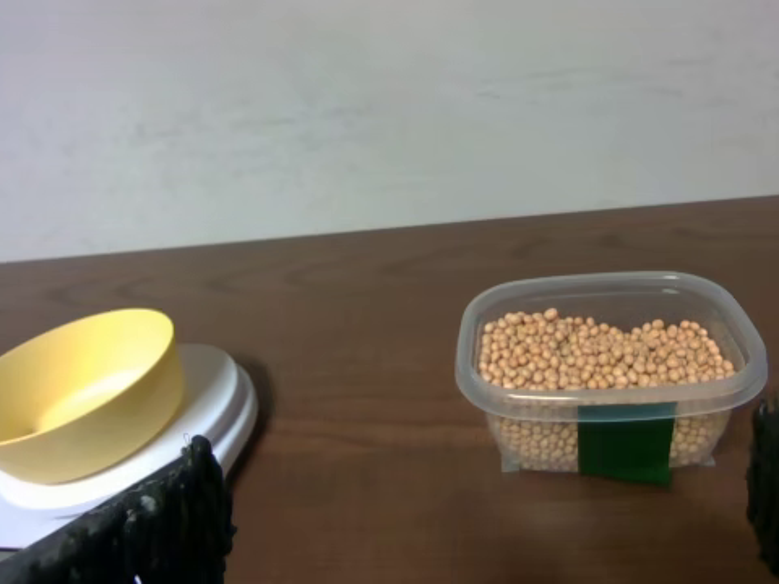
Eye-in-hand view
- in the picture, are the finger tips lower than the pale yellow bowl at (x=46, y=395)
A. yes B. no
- A. yes
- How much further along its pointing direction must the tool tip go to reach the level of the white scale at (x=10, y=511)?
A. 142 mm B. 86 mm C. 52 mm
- A. 142 mm
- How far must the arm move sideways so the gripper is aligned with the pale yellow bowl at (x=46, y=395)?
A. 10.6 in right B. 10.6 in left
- B. 10.6 in left
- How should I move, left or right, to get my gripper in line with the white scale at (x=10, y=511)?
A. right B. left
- B. left
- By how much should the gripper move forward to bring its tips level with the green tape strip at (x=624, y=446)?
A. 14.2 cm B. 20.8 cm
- A. 14.2 cm
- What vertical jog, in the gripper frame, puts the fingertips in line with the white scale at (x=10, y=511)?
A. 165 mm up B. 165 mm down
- B. 165 mm down
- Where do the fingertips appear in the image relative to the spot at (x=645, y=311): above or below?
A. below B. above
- A. below
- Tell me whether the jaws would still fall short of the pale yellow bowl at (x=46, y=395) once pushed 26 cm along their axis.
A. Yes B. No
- B. No
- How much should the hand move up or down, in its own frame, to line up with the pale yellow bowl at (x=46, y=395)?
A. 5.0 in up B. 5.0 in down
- B. 5.0 in down
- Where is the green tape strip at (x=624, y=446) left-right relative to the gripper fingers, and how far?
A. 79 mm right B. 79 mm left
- A. 79 mm right
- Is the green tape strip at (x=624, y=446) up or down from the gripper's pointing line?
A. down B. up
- A. down
